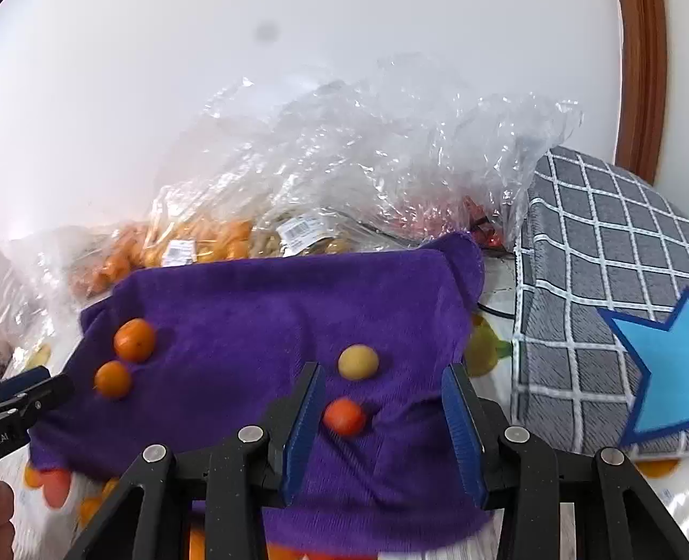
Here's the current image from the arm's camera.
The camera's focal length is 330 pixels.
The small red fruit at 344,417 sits 17 cm from the camera.
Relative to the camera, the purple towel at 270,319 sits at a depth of 27 cm.
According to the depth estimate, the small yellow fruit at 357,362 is 20 cm from the camera.
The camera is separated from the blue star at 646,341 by 16 cm.
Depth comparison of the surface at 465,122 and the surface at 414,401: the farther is the surface at 465,122.
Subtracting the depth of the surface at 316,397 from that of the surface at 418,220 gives 20 cm.
